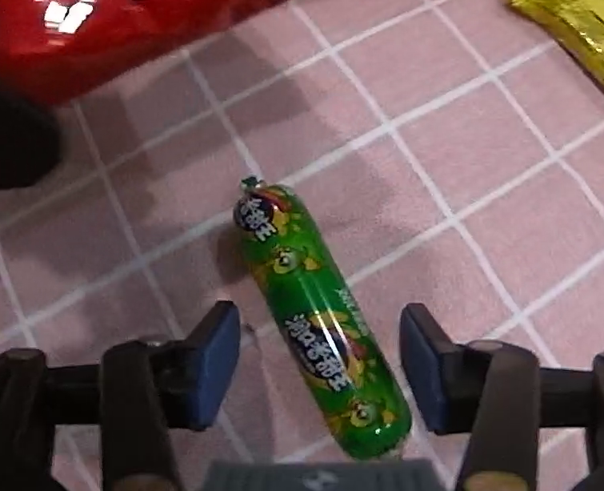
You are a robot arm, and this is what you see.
**Camera distance of the spot at (x=113, y=234)?**
7.3 inches

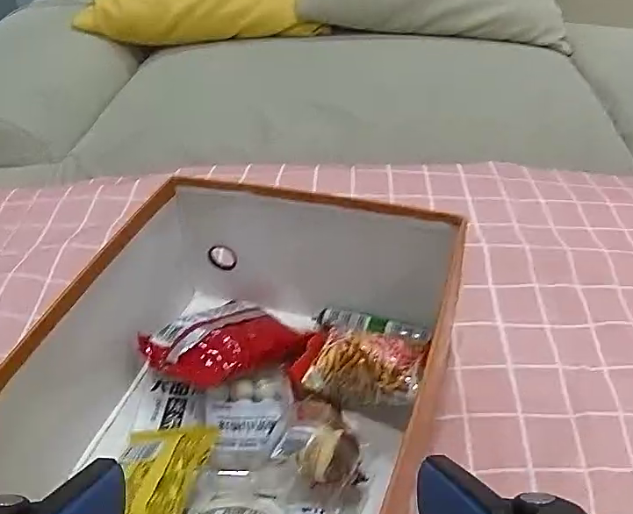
**Camera distance of the spot at (x=465, y=325)?**
19.1 inches

